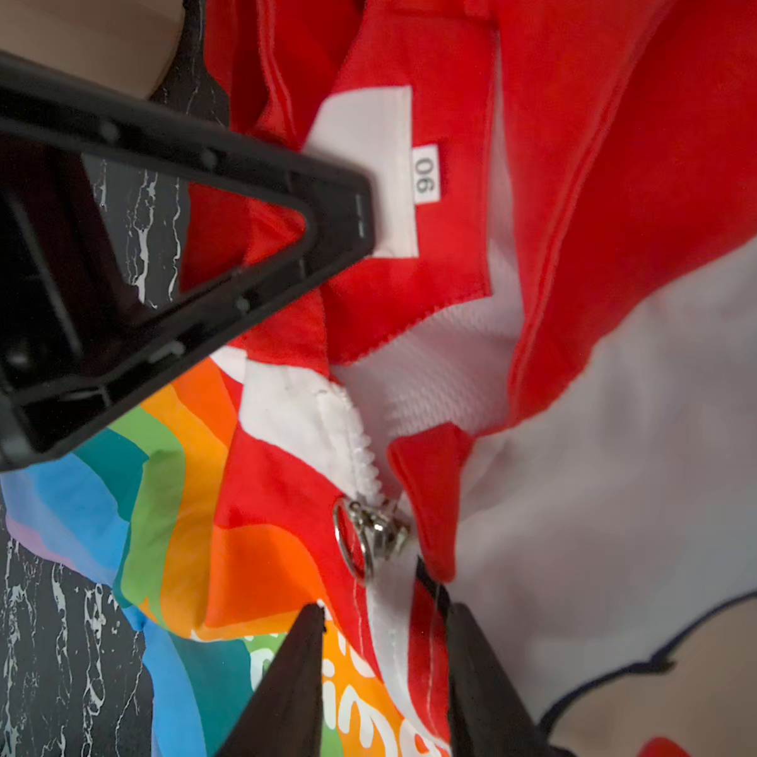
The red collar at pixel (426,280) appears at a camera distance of 0.095 m.
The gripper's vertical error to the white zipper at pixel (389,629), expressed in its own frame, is 0.006 m down.
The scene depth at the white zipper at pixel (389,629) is 0.101 m.
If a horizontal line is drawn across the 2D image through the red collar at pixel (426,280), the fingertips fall below it.
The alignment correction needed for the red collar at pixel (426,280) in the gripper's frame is 0.008 m right and 0.065 m up.
